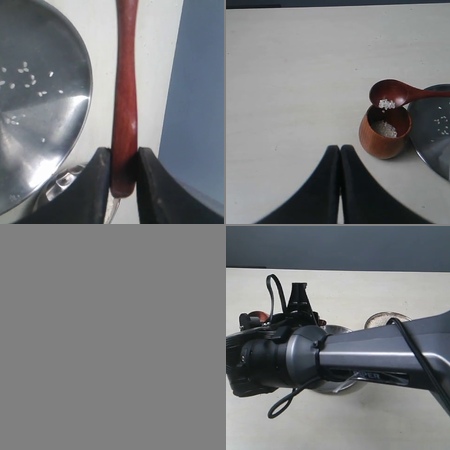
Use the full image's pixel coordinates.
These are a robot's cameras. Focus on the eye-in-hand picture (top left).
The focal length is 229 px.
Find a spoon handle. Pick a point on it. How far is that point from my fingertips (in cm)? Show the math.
Where the fingertips would meet: at (124, 163), depth ≈ 12.0 cm
Spoon handle: at (125, 93), depth ≈ 10.7 cm
Forward = object depth - fingertip depth = 10.7 - 12.0 = -1.3 cm
Right of the fingertips ≈ 0.1 cm
Down from the fingertips ≈ -3.6 cm
Straight-line distance = √(forward² + right² + down²) = √((-1.3)² + 0.1² + (-3.6)²) = 3.8 cm
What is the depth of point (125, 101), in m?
0.11
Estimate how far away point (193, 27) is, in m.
0.70
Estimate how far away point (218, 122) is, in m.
0.81
